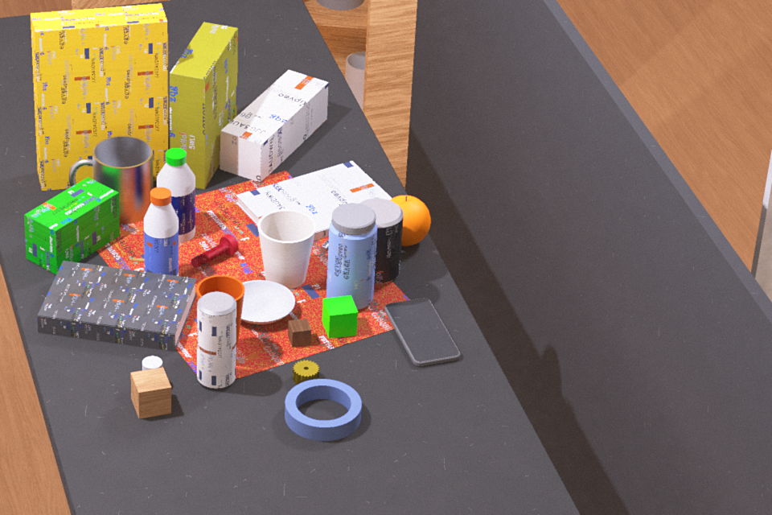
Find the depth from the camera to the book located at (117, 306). 3.32 metres
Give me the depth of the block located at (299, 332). 3.30 metres
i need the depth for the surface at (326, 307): 3.32 metres
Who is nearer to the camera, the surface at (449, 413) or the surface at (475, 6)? The surface at (449, 413)
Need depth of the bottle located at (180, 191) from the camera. 3.45 metres
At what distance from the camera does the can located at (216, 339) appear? 3.17 metres
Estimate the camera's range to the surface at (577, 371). 3.70 metres
